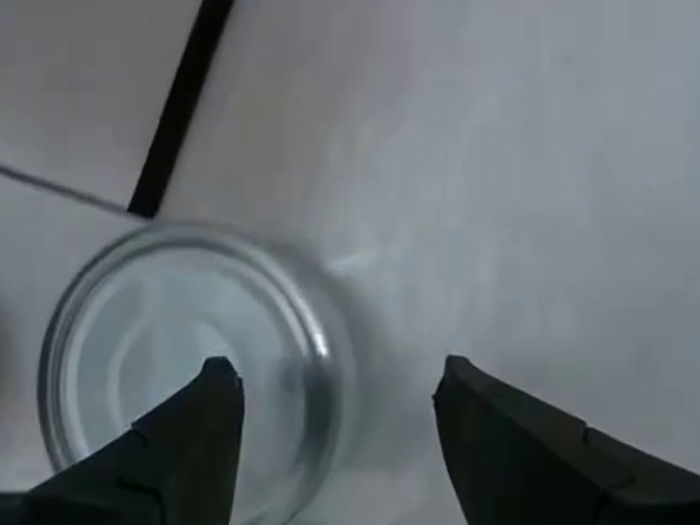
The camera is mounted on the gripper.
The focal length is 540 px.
Where should a robot be, right or left of the silver-grey lid at 184,296, to push it away from the side edge of the picture it's nearest? Answer: left
Which of the image's two halves, left or right, should you print if you want the silver-grey lid at 184,296 in the print? Answer: left
